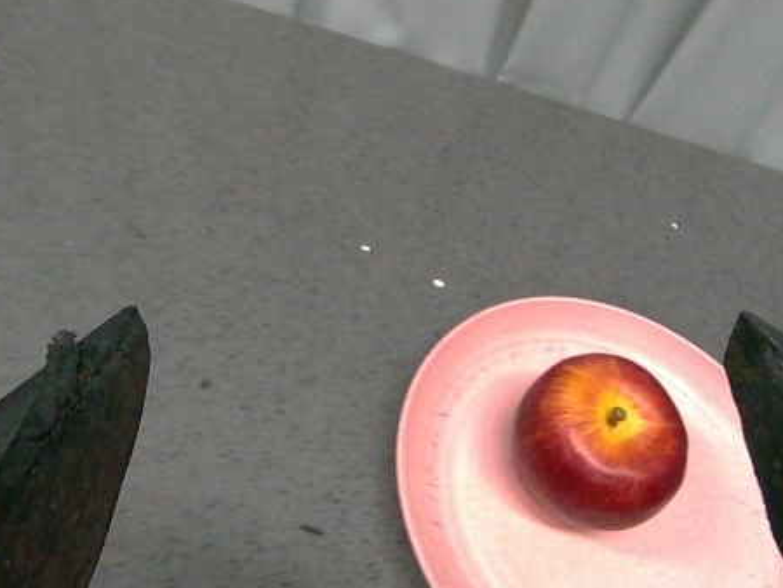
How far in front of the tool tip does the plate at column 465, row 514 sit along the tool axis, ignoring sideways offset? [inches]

roughly 5.6 inches

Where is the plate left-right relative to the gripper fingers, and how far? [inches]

right 1.5 inches

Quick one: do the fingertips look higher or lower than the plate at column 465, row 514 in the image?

higher

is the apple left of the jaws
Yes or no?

no

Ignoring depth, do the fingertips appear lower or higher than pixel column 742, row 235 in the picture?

lower

